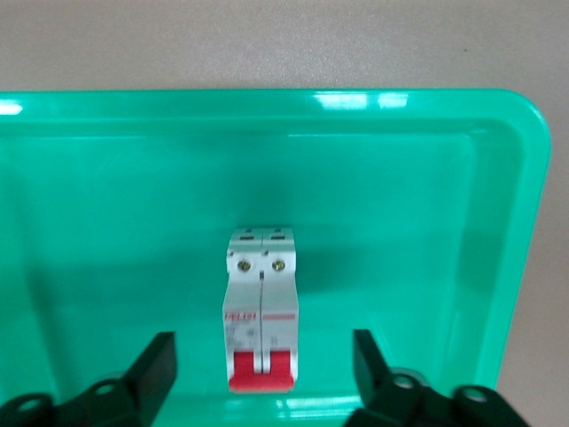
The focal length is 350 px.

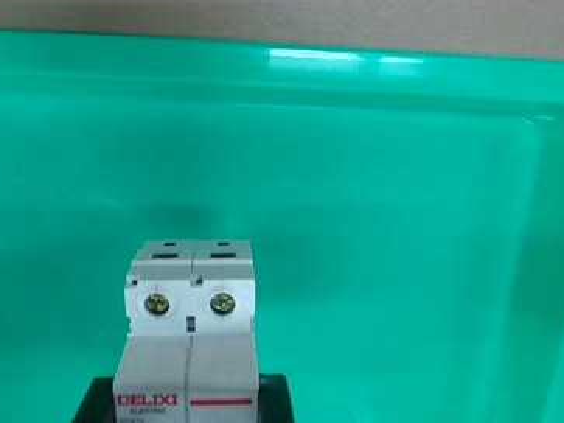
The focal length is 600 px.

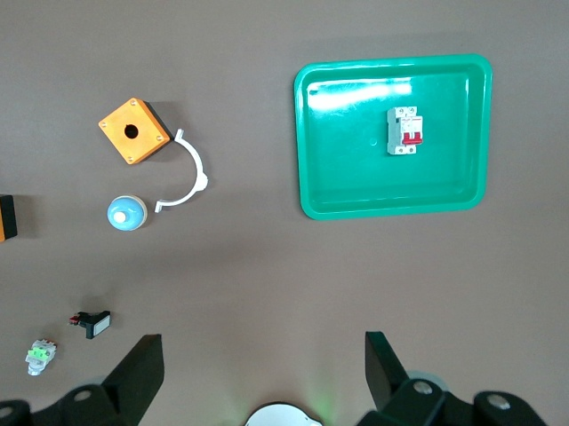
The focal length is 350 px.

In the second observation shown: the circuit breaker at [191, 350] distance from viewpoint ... 16.0 cm.
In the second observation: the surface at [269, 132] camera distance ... 23.5 cm.
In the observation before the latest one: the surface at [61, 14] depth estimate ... 21.0 cm.
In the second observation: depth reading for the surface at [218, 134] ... 23.3 cm.
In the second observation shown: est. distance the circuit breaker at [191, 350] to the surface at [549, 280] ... 16.0 cm.
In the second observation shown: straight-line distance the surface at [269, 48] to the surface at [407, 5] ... 6.4 cm.
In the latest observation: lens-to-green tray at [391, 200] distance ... 63.0 cm.
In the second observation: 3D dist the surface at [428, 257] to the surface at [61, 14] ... 17.6 cm.
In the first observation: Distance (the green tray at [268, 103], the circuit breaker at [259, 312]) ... 10.0 cm.
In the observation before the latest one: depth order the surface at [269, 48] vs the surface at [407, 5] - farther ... The surface at [407, 5].
